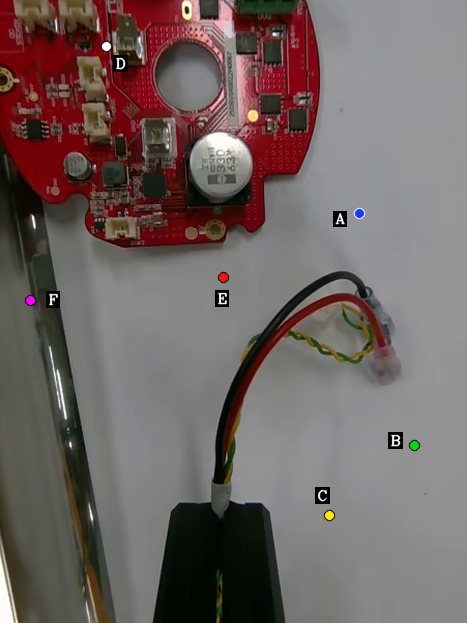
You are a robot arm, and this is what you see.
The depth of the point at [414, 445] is 13 cm.
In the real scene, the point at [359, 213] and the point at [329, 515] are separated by 10 cm, point to point.
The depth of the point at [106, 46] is 11 cm.
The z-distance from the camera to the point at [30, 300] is 12 cm.
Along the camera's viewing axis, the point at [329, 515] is 14 cm out.
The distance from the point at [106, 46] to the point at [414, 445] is 15 cm.
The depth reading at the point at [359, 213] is 12 cm.
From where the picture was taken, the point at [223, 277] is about 13 cm away.
